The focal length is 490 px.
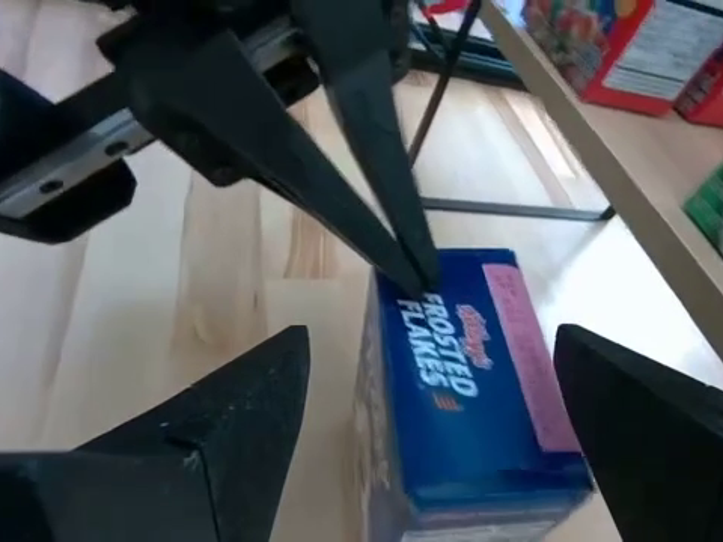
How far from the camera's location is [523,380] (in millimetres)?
116

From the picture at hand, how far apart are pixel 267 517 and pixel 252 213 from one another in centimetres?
23.9

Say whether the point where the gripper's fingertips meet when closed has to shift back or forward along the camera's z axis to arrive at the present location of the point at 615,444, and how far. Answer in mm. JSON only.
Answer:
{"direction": "back", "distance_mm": 27}

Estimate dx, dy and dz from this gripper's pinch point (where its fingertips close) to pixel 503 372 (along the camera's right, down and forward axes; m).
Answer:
(0.016, 0.006, 0.009)

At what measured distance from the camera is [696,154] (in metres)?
0.178

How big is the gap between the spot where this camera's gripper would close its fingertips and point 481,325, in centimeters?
2.2

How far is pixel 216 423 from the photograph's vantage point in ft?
0.219

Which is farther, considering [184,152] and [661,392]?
[184,152]

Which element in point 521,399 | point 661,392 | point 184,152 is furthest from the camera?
point 184,152

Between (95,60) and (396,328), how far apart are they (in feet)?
1.171

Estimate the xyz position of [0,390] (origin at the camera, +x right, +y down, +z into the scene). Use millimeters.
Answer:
(-143, 48, 205)

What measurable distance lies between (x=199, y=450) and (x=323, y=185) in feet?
0.247

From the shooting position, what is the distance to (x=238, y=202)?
0.308 meters

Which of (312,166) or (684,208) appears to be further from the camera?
(684,208)

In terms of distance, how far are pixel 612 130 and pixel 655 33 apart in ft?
0.112

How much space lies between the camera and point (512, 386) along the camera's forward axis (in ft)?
0.377

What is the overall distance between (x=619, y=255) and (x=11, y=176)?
0.381 metres

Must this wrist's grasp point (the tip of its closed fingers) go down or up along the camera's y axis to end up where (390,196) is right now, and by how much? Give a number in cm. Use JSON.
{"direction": "up", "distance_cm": 3.7}

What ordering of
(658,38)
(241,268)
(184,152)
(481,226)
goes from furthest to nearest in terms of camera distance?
1. (481,226)
2. (241,268)
3. (658,38)
4. (184,152)

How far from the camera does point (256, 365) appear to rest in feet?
0.284

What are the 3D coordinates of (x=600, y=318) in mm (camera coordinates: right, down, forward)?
(161, 32, 322)

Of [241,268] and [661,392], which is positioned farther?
[241,268]

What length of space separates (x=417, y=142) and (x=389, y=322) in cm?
21.2

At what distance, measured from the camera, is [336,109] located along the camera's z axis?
0.411 ft

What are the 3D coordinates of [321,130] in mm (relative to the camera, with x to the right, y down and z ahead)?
(-30, -108, 382)

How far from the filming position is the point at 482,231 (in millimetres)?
353

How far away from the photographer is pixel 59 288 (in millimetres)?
241
